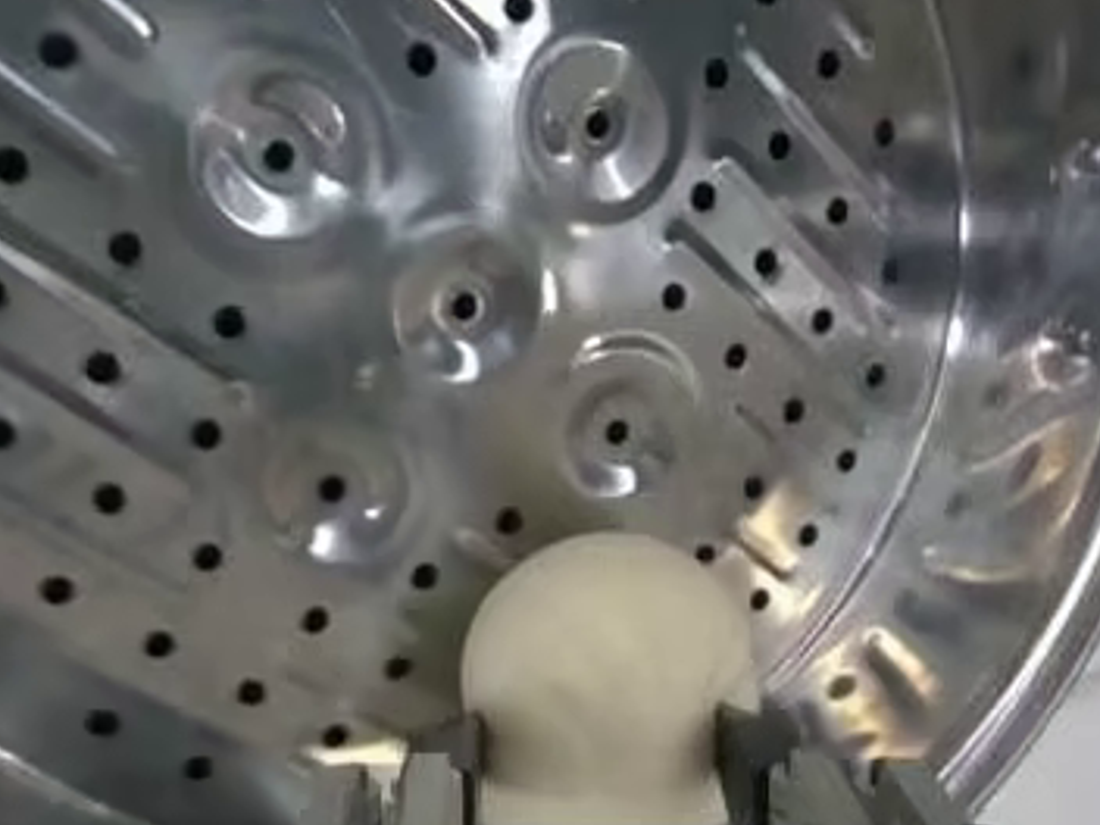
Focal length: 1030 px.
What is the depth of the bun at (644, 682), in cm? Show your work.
Real size: about 6.8 cm
Opposite edges: (460, 682), (751, 682)
Size in the image = 751 - 460 = 291 px
Depth = focal length * real size / size in the image = 1030 * 6.8 / 291 = 24.1 cm
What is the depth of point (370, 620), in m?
0.25
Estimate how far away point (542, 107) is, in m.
0.23
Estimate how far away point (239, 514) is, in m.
0.23
